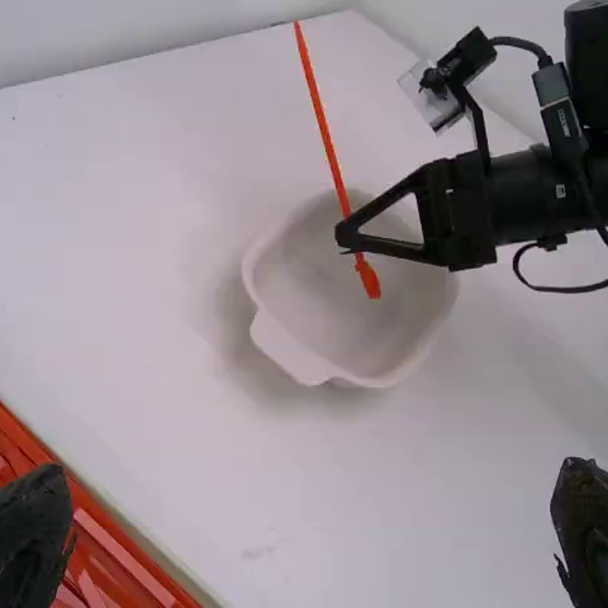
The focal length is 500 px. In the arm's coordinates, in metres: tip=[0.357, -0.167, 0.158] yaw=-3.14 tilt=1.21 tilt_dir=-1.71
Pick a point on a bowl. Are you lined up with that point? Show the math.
Bowl: pixel (314, 355)
Going straight down, the gripper lands: below the picture
Gap right in the picture ≈ 0.057 m
Gap up in the picture ≈ 0.149 m
Picture right, in the arm's axes = (cos(yaw), sin(yaw)) = (cos(-3.14), sin(-3.14)) = (-1.000, -0.002)
Picture up, in the arm's axes = (-sin(yaw), cos(yaw)) = (0.002, -1.000)
Move = gap right * picture right + gap up * picture up = 0.057 * (-1.000, -0.002) + 0.149 * (0.002, -1.000) = (-0.057, -0.149) m
Goal = tip + move = (0.357, -0.167) + (-0.057, -0.149) = (0.300, -0.316) m
Distance to move = sqrt((-0.057)^2 + (-0.149)^2) = 0.160 m
Lined up (within 0.02 m)? 0.160 >= 0.02, so no
